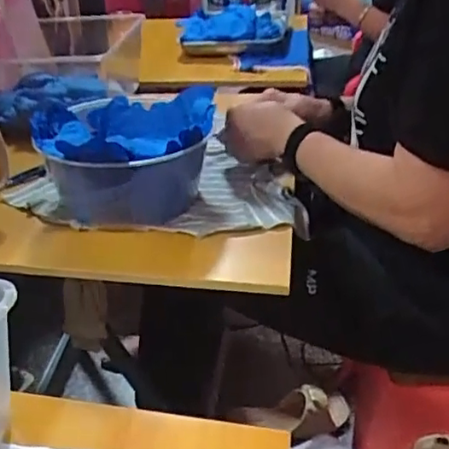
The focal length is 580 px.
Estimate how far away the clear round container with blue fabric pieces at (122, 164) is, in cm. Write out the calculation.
Edges: (30, 128), (213, 128)
True size ≈ 23.9 cm
Apparent size = 213 − 30 = 183 px
Distance = focal length × true size ÷ apparent size = 580 × 23.9 ÷ 183 = 75.7 cm
